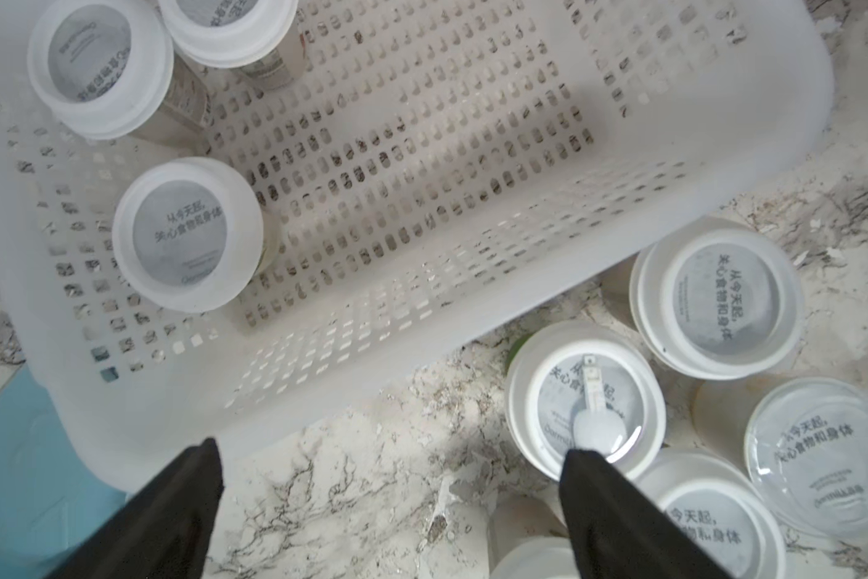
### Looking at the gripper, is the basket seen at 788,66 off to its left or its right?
Right.

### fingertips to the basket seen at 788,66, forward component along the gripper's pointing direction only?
About 11.1 centimetres.

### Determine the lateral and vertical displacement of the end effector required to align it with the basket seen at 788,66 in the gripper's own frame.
Right: 15.8 centimetres, up: 7.0 centimetres.

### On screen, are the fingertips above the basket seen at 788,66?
No.

